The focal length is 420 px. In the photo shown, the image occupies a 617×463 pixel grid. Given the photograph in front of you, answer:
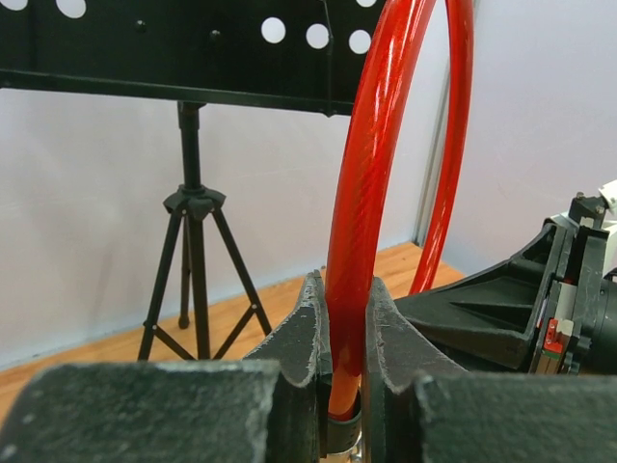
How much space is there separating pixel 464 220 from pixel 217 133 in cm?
61.2

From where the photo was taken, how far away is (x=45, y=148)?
0.59 m

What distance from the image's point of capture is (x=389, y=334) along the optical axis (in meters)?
0.09

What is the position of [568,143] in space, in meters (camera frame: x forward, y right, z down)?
(0.740, 0.493, -0.168)

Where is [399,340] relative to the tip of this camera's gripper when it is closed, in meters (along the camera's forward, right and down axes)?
(-0.058, 0.005, 0.005)

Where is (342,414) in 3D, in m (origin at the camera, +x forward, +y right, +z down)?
(0.118, 0.010, 0.052)

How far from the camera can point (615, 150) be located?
674 mm

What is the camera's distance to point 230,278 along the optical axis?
0.83 metres

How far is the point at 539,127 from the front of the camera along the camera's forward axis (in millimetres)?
782

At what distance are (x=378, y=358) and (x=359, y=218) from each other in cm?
3.5

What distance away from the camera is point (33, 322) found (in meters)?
0.67

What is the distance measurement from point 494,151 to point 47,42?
2.635 ft

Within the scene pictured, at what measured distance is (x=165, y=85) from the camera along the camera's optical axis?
407 millimetres

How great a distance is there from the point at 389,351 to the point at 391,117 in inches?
2.13

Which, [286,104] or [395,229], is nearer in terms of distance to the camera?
[286,104]

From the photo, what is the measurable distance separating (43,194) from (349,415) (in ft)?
2.04

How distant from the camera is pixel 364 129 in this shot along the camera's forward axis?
0.324ft

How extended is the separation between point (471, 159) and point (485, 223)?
151 mm

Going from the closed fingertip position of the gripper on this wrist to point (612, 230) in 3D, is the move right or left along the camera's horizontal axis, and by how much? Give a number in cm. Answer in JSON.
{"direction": "right", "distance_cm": 17.3}

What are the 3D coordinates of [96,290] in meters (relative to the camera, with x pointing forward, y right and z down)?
(0.704, -0.336, 0.095)

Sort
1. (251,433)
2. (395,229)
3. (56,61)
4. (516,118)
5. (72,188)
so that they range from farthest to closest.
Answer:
(395,229) → (516,118) → (72,188) → (56,61) → (251,433)

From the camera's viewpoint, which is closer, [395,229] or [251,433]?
[251,433]

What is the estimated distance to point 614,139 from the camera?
673 mm

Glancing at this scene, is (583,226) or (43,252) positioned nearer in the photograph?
(583,226)

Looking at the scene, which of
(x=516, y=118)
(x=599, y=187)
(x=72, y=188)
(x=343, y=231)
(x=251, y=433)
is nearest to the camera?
(x=251, y=433)

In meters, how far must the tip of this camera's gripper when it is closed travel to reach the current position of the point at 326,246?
0.79

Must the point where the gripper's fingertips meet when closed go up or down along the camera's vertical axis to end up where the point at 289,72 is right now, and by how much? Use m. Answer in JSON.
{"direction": "up", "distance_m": 0.175}
